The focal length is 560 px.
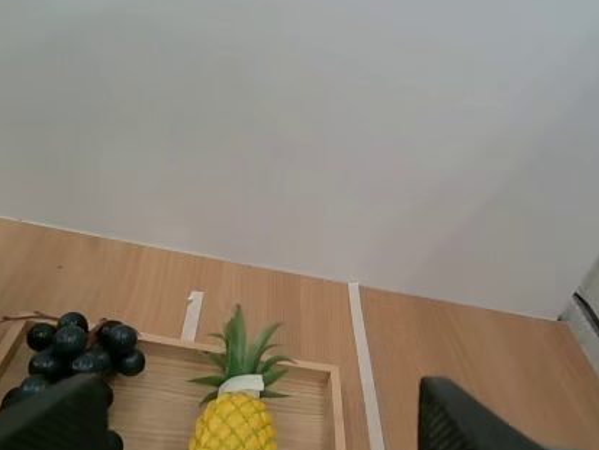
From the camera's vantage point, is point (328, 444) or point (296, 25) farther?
point (296, 25)

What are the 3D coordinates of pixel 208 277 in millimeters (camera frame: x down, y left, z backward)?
(54, 92, -573)

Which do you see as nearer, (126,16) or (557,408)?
(126,16)

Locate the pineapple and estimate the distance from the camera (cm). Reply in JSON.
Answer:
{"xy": [232, 446], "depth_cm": 34.3}

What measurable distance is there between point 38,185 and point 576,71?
1.705 feet

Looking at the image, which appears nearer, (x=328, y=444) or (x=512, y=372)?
(x=328, y=444)

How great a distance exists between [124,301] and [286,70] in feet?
0.833

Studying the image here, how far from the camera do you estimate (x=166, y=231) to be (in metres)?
0.586

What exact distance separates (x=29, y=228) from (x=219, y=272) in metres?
0.192

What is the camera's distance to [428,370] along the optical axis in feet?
1.748

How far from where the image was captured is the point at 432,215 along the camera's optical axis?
1.907 feet

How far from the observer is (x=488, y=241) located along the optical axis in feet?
1.964

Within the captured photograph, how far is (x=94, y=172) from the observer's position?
55.0 centimetres

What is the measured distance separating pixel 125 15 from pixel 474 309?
0.467m

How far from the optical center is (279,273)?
608mm

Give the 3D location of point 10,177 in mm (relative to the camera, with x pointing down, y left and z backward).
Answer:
(-45, 276, -552)

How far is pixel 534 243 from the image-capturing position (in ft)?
1.973

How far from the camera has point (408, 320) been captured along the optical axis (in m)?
0.591
